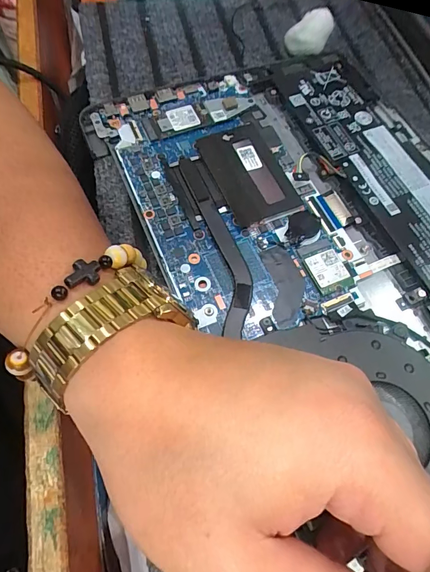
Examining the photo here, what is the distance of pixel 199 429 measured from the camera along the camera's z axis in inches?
4.27

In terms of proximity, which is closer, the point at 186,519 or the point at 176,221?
the point at 186,519

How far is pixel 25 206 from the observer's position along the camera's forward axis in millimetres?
160

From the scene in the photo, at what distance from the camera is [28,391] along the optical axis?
0.649 ft

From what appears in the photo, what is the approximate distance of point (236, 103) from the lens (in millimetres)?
279

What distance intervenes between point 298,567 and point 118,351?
88 mm

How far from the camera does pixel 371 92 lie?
0.294 meters

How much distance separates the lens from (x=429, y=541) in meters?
0.101

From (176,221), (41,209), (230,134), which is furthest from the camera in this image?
(230,134)

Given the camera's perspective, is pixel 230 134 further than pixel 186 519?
Yes

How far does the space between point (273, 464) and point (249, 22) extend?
0.383 meters

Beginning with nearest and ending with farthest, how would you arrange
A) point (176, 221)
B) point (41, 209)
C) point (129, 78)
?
point (41, 209) → point (176, 221) → point (129, 78)

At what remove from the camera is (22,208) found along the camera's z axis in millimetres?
159

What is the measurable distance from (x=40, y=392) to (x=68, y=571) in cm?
8.3

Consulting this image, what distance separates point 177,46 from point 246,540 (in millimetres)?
354

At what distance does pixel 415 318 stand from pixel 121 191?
0.203m

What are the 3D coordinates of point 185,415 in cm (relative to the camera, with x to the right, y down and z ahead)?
(-0.9, 3.9, 11.2)

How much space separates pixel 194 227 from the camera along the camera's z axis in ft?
0.771

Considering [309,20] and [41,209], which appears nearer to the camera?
[41,209]

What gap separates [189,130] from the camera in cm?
26.5

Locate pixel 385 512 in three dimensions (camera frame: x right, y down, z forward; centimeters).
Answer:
(4.7, 6.3, 10.2)

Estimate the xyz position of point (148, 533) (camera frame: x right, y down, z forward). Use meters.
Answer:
(-0.020, 0.075, 0.112)

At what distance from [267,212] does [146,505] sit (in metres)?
0.179
